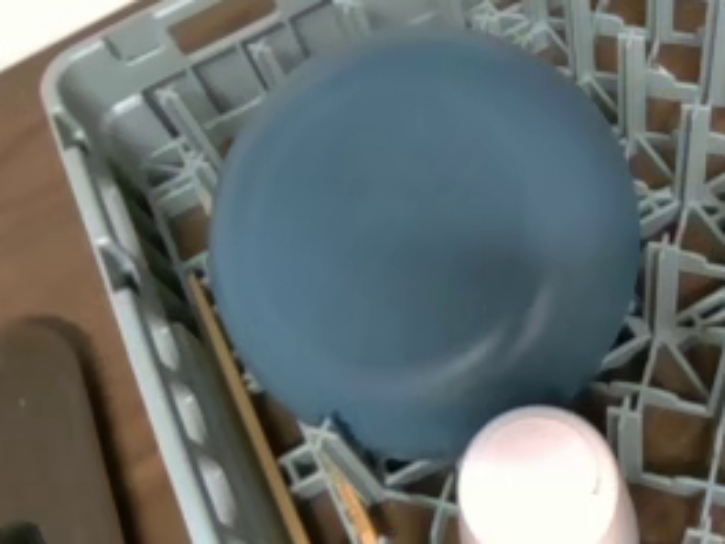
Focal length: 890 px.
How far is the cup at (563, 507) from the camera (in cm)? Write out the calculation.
Physical size ~ 6.2 cm
Edge pixels: (461, 542), (628, 486)
Size in pixels = sqrt((628 - 461)**2 + (542 - 486)**2) = 176 px
Distance from the camera = focal length * physical size / size in pixels = 890 * 6.2 / 176 = 31.4 cm
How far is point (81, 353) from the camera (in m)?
0.494
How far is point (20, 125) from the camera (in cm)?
58.7
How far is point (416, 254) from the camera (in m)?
0.361
